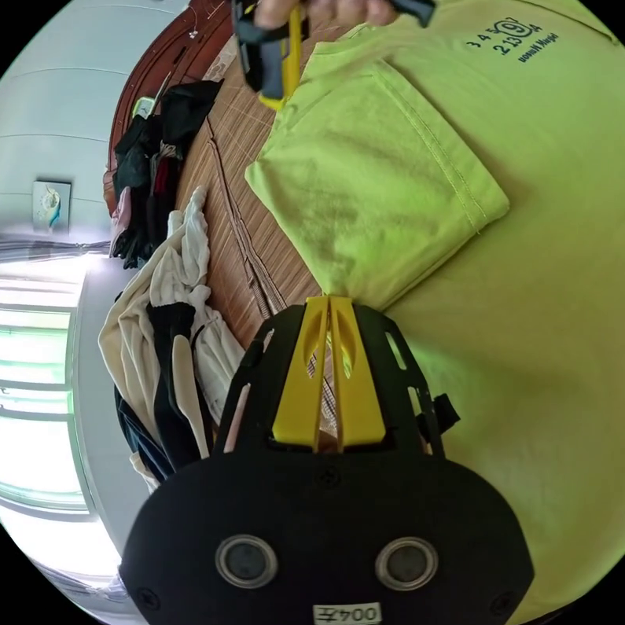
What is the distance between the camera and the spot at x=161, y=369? 28.7 cm
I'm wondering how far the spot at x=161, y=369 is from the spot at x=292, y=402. 31.4 cm
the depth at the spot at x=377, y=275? 13.3 cm
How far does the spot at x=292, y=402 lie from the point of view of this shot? 7.1 cm
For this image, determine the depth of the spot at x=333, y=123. 16.8 cm
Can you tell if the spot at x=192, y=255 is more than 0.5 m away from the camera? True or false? false
